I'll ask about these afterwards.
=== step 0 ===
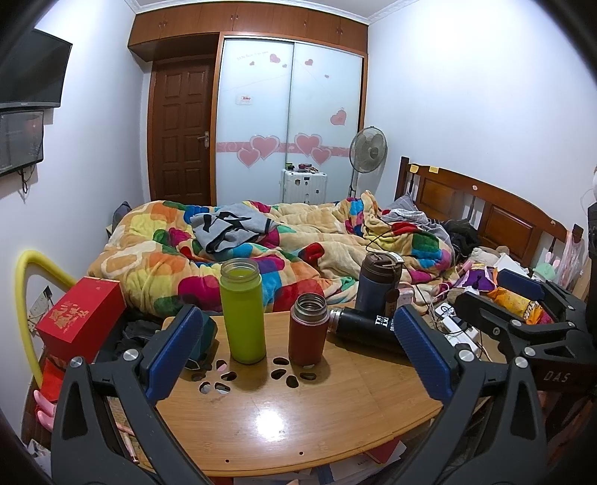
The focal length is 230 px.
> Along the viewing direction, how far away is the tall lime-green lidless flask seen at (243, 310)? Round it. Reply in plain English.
About 0.3 m from the camera.
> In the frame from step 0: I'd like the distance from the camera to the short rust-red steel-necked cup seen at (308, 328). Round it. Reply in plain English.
0.3 m from the camera.
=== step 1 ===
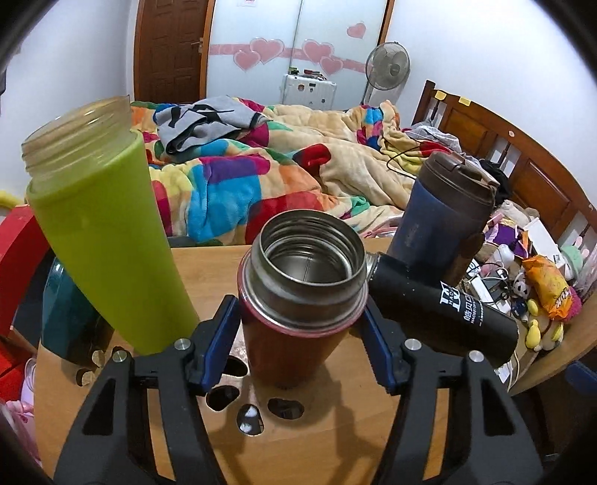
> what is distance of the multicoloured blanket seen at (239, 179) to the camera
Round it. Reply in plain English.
About 0.4 m from the camera.
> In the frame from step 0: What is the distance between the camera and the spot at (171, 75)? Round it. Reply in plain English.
It's about 1.9 m away.
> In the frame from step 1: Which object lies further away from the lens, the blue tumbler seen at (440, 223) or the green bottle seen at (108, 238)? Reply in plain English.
I think the blue tumbler.
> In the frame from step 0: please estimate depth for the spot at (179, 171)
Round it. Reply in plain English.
Its depth is about 2.5 m.
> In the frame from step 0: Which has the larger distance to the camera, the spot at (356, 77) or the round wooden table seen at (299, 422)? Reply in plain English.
The spot at (356, 77) is further.
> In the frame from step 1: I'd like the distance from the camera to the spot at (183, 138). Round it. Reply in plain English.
0.5 m or so.
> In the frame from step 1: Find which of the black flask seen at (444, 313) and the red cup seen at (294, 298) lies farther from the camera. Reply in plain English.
The black flask, it's more distant.
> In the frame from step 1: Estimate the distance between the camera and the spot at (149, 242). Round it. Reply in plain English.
0.1 m from the camera.
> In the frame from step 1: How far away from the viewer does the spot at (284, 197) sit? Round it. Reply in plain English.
Maybe 0.4 m.
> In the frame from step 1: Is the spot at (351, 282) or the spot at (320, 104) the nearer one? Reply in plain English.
The spot at (351, 282), it seems.
